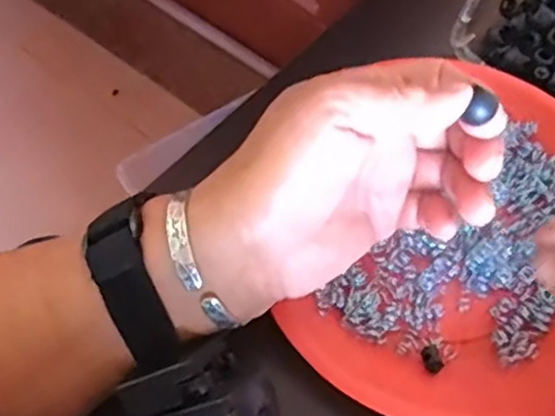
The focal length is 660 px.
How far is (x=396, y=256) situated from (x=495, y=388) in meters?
0.079

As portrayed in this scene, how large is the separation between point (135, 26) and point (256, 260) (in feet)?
4.959

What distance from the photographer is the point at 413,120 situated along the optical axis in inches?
9.87

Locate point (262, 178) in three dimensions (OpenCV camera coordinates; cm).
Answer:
(-0.5, -1.1, 23.7)

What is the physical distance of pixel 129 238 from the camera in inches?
9.79

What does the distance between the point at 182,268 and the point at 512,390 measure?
0.560 feet

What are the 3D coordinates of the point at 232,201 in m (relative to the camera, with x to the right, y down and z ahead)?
(-0.016, -0.002, 0.239)

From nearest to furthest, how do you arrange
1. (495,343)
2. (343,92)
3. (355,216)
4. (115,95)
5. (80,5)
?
(343,92) → (355,216) → (495,343) → (115,95) → (80,5)

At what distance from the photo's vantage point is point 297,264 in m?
0.255

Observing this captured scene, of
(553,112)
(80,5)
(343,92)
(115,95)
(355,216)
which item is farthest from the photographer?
(80,5)

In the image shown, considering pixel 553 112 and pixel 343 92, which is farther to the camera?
pixel 553 112

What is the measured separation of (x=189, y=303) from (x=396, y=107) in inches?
4.19

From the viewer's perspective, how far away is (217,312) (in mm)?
254

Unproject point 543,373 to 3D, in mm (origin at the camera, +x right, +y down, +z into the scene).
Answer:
(125, 78, 310)

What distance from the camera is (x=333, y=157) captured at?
0.789 feet

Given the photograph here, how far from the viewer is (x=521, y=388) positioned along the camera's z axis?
0.307m

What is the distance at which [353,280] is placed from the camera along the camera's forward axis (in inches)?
13.09

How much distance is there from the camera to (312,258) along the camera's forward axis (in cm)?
25.9

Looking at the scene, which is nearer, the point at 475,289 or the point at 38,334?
the point at 38,334

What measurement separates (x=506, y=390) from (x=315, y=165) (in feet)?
0.502

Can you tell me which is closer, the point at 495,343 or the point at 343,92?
the point at 343,92

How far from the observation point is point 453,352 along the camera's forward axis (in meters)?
0.323

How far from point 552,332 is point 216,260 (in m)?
0.184
